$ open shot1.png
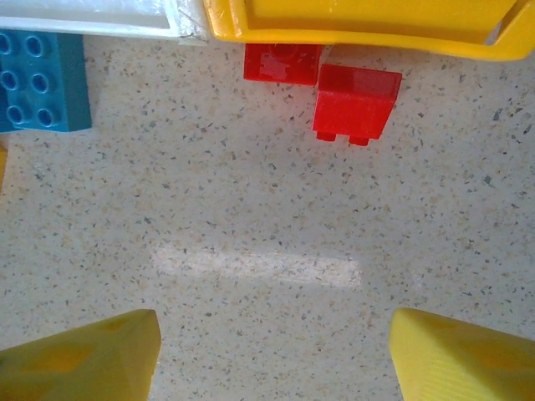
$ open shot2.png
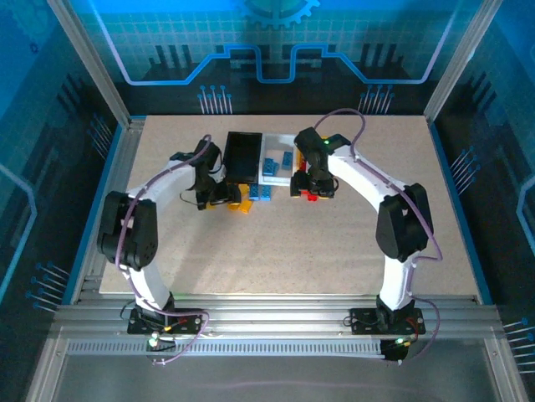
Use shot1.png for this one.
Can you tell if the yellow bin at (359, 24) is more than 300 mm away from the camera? no
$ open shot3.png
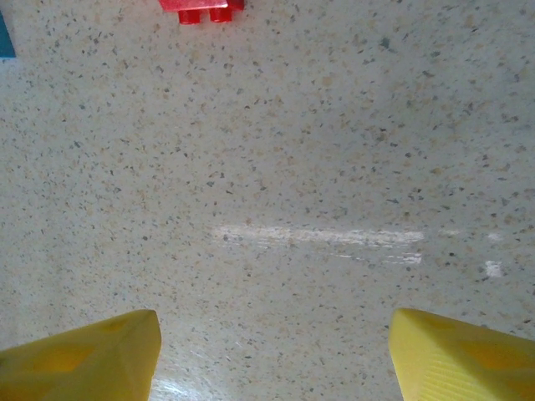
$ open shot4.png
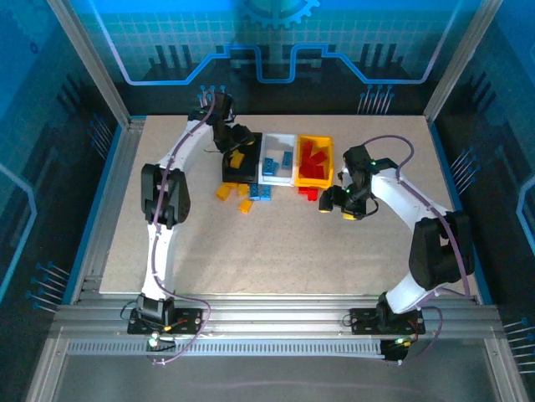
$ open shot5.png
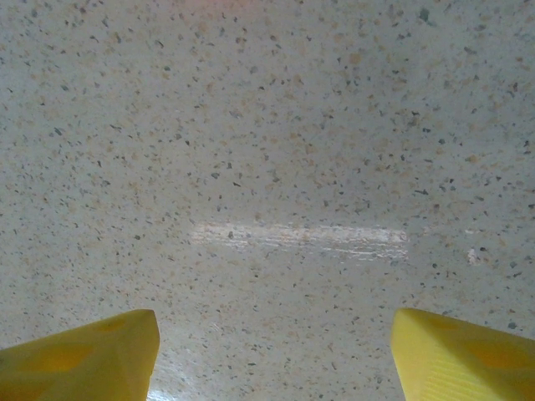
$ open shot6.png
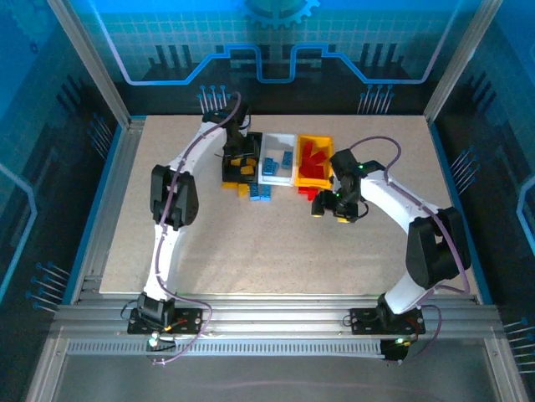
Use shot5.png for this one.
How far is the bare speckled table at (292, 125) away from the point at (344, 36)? 41 mm
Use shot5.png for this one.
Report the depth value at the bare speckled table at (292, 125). 146 mm
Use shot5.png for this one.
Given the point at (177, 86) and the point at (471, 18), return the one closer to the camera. the point at (471, 18)
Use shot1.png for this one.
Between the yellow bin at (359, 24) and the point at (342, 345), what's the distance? 183 mm
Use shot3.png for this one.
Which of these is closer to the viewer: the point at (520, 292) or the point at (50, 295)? the point at (520, 292)
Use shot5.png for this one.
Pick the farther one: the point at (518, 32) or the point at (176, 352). the point at (176, 352)
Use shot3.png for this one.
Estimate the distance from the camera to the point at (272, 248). 188 mm
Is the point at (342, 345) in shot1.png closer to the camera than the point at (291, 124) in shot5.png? no
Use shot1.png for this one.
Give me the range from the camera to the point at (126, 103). 177 mm
